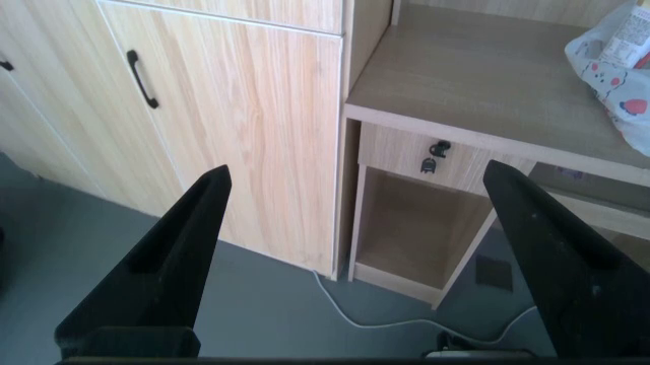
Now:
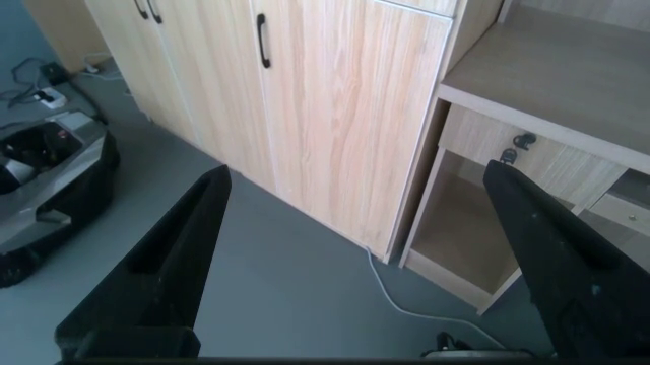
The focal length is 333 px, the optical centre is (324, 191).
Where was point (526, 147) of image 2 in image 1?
[443, 155]
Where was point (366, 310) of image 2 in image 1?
[323, 336]
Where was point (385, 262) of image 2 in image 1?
[333, 279]
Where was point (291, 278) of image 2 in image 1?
[239, 322]
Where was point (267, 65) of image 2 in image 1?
[154, 105]
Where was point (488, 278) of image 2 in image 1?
[434, 275]
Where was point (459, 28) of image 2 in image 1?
[352, 44]
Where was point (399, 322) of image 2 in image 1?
[359, 340]
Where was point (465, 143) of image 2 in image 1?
[384, 158]
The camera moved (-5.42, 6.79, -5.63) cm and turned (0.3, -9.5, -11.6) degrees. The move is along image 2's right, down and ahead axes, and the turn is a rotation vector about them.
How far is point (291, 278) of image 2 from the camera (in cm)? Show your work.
In image 1: (239, 322)
Lens distortion: small
With the camera's turn undone = (239, 322) rotated by (-0.3, 9.5, 11.6) degrees = (272, 306)
Parallax in y = 306 - 278 = 28 px
Pixels from centre = 306 - 191 = 115 px
Depth = (focal length × move down - pixels from centre × move ahead) / parallax = (333 × 6.79 - 115 × (-5.63)) / 28 = (2261.07 - (-647.45)) / 28 = 2908.52 / 28 = 103.9 cm
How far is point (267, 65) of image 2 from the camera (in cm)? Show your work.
In image 1: (154, 105)
Lens distortion: small
With the camera's turn undone = (154, 105) rotated by (-0.3, 9.5, 11.6) degrees = (237, 87)
Parallax in x = 237 - 267 = -30 px
Pixels from centre = 237 - 324 = -87 px
Depth = (focal length × move right - pixels from centre × move ahead) / parallax = (333 × (-5.42) - (-87) × (-5.63)) / (-30) = (-1804.86 - 489.81) / (-30) = -2294.67 / (-30) = 76.5 cm
